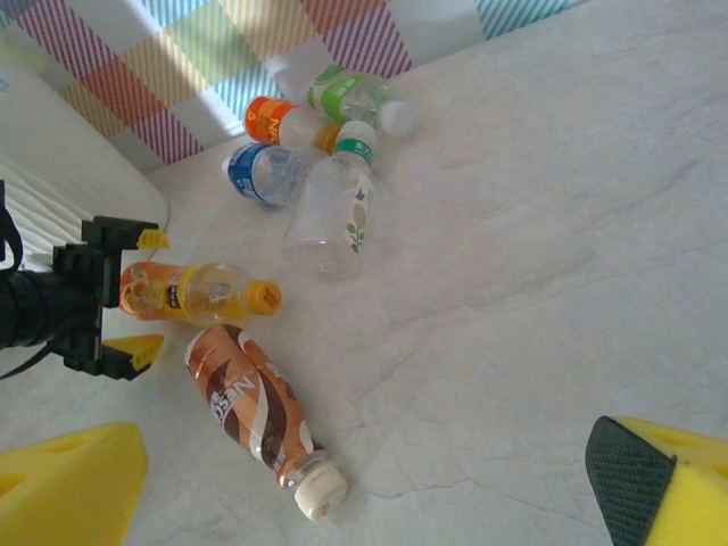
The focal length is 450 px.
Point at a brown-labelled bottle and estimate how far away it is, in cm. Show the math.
Location: (256, 415)
Edges: (206, 330), (327, 513)
Size in the image = √((327 − 206)² + (513 − 330)²) = 219 px
Real size ≈ 16.3 cm
Distance from the camera = focal length × real size / size in the image = 450 × 16.3 / 219 = 33.5 cm
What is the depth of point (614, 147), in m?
0.344
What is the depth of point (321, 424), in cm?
33.5
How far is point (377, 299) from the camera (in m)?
0.375
